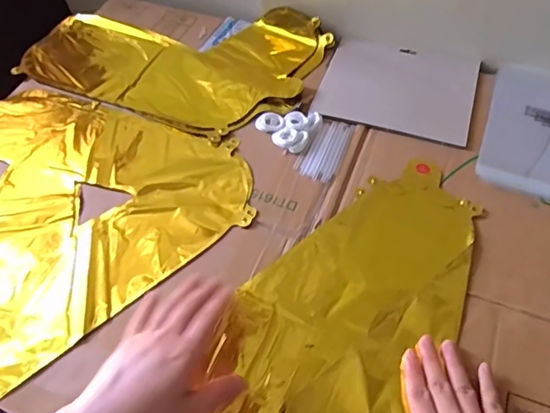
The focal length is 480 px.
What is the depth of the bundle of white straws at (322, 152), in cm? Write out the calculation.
Opposite edges: (342, 122), (309, 179)
True size ≈ 7.9 cm
Size in the image = √((342 − 309)² + (179 − 122)²) = 66 px
Depth = focal length × true size ÷ size in the image = 480 × 7.9 ÷ 66 = 57.5 cm
